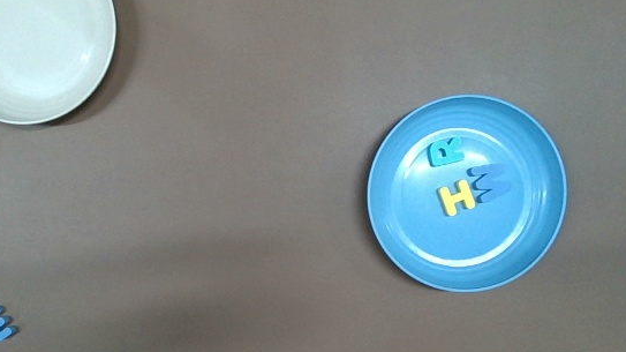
Query: What does the blue plate located at (468, 182) measure across? (in cm) No need to be exact. Digits only.
Result: 20
Query: The blue plate located at (468, 182) is how far from the camera? (in cm) No need to be exact. Digits only.
Result: 46
